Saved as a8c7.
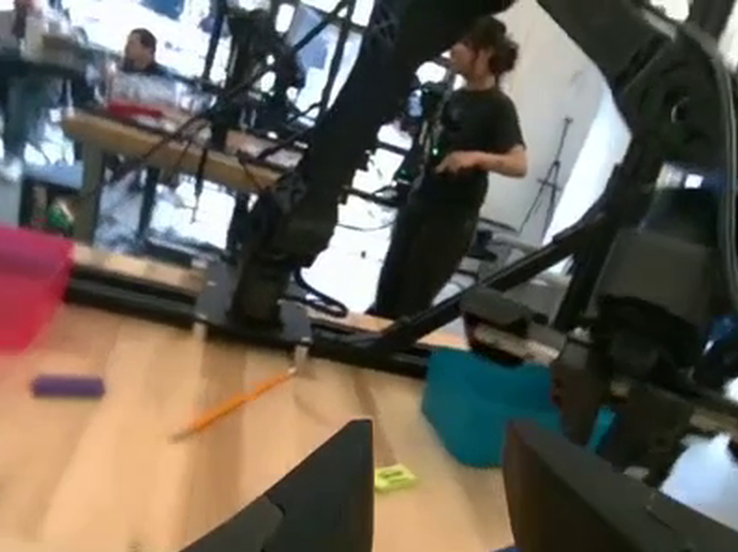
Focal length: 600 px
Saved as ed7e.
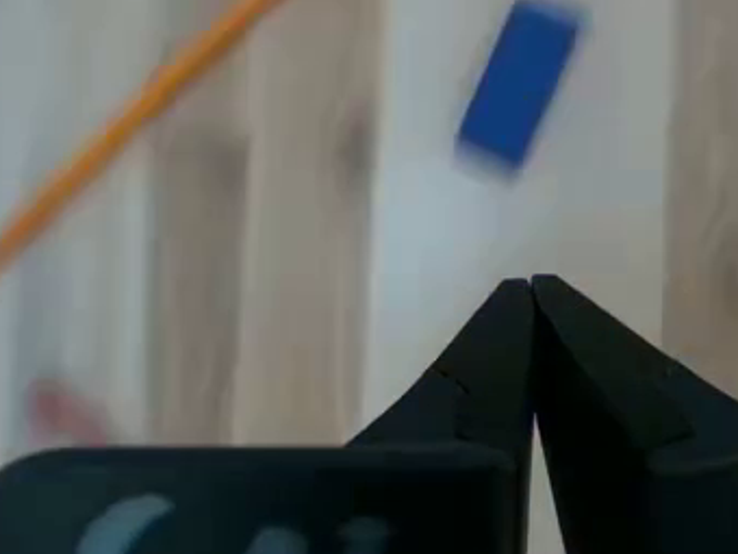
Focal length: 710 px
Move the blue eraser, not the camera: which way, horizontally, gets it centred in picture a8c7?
right
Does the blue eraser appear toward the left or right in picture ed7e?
right
